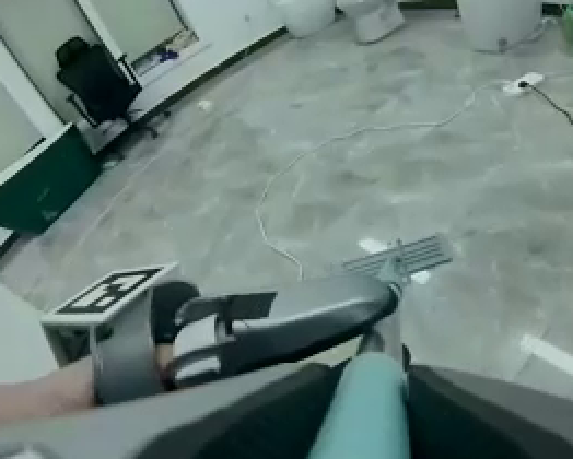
How far is the spot at pixel [333, 25] from me, looking through this camera?
A. 19.2 ft
B. 10.3 ft
B

Find the depth of the spot at pixel [361, 230].
A. 3.8 ft
B. 1.5 ft
C. 2.4 ft
A

Given the spot at pixel [410, 136] and the spot at pixel [291, 108], return the one farther from the camera.
A. the spot at pixel [410, 136]
B. the spot at pixel [291, 108]
B

which of the spot at pixel [506, 121] and the spot at pixel [117, 92] does the camera see from farther away
A. the spot at pixel [506, 121]
B. the spot at pixel [117, 92]
B

What's the distance from my viewpoint to the spot at pixel [256, 287]?
A. 1.0 ft
B. 4.0 ft
C. 0.5 ft
D. 2.0 ft
B

How far apart are the spot at pixel [117, 92] and the spot at pixel [333, 25] in real space, point to point?
A. 7.5 ft
B. 0.8 ft
C. 1.7 ft
D. 3.6 ft
A

